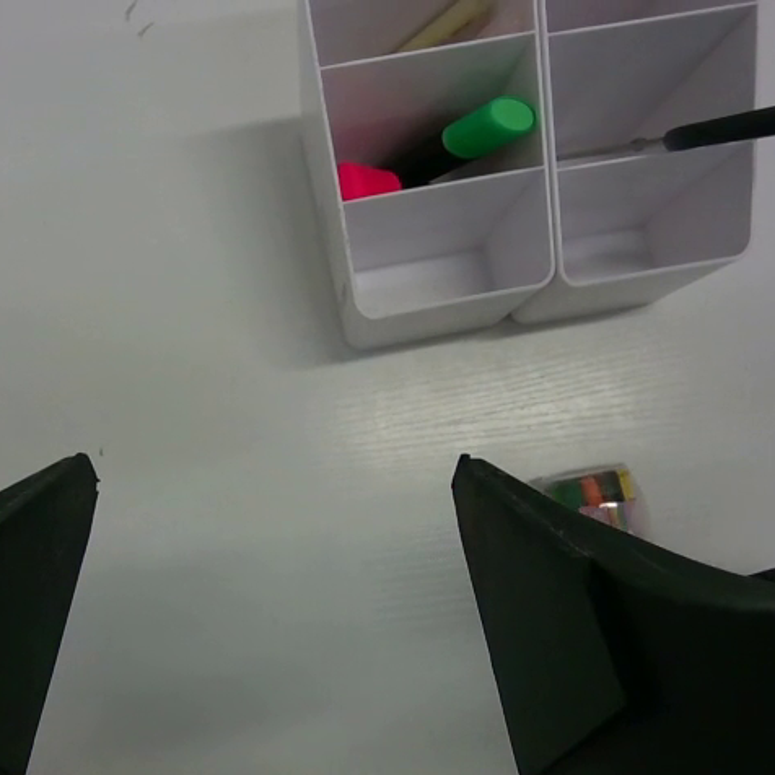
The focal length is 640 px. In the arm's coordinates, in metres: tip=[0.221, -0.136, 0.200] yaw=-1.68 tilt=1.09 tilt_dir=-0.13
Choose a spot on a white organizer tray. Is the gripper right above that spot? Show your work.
White organizer tray: at (534, 236)
Spot straight below the gripper: (276, 505)
Offset right in the image ~ 0.121 m
Offset up in the image ~ 0.119 m
Image right, in the arm's axes = (cos(yaw), sin(yaw)) = (cos(-1.68), sin(-1.68)) = (-0.109, -0.994)
Image up, in the arm's axes = (-sin(yaw), cos(yaw)) = (0.994, -0.109)
Move = offset right * image right + offset up * image up = 0.121 * (-0.109, -0.994) + 0.119 * (0.994, -0.109) = (0.105, -0.133) m
Goal = tip + move = (0.221, -0.136) + (0.105, -0.133) = (0.326, -0.269) m
Distance to move = sqrt(0.105**2 + (-0.133)**2) = 0.169 m
Lined up (within 0.02 m)? 0.169 >= 0.02, so no
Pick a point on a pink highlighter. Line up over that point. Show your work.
Pink highlighter: at (362, 179)
Spot straight below the gripper: (276, 505)
Offset right in the image ~ 0.041 m
Offset up in the image ~ 0.144 m
Image right, in the arm's axes = (cos(yaw), sin(yaw)) = (cos(-1.68), sin(-1.68)) = (-0.109, -0.994)
Image up, in the arm's axes = (-sin(yaw), cos(yaw)) = (0.994, -0.109)
Move = offset right * image right + offset up * image up = 0.041 * (-0.109, -0.994) + 0.144 * (0.994, -0.109) = (0.139, -0.056) m
Goal = tip + move = (0.221, -0.136) + (0.139, -0.056) = (0.360, -0.192) m
Distance to move = sqrt(0.139**2 + (-0.056)**2) = 0.150 m
Lined up already (within 0.02 m)? 0.150 >= 0.02, so no
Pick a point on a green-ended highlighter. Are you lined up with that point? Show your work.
Green-ended highlighter: at (507, 118)
Spot straight below the gripper: (276, 505)
Offset right in the image ~ 0.099 m
Offset up in the image ~ 0.156 m
Image right, in the arm's axes = (cos(yaw), sin(yaw)) = (cos(-1.68), sin(-1.68)) = (-0.109, -0.994)
Image up, in the arm's axes = (-sin(yaw), cos(yaw)) = (0.994, -0.109)
Move = offset right * image right + offset up * image up = 0.099 * (-0.109, -0.994) + 0.156 * (0.994, -0.109) = (0.144, -0.115) m
Goal = tip + move = (0.221, -0.136) + (0.144, -0.115) = (0.365, -0.251) m
Distance to move = sqrt(0.144**2 + (-0.115)**2) = 0.184 m
Lined up (within 0.02 m)? 0.184 >= 0.02, so no
